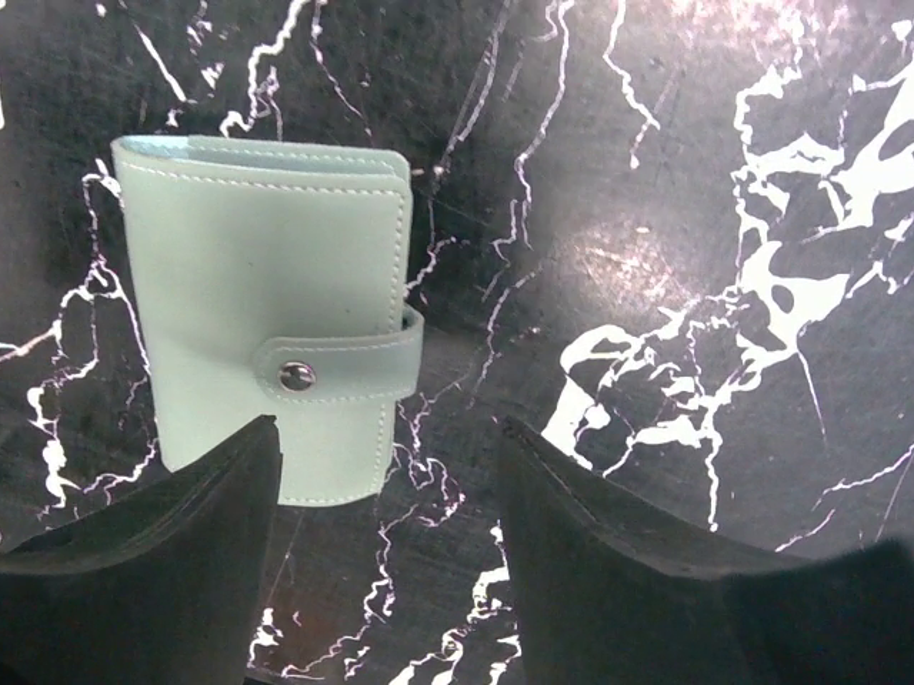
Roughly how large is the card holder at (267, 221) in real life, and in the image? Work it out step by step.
Actual span ~ 10.6 cm
Opposite edges: (259, 141), (293, 503)
Span in the image = sqrt((293 - 259)**2 + (503 - 141)**2) = 364 px
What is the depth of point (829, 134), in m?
0.14
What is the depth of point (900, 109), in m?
0.14
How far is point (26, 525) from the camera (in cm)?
25.1
